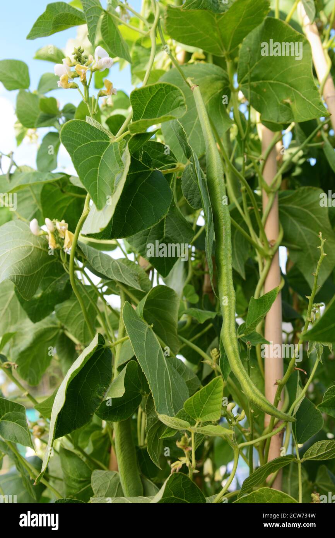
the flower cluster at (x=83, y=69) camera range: 54.7 cm
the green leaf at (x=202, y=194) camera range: 48.9 cm
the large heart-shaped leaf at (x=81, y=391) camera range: 54.1 cm
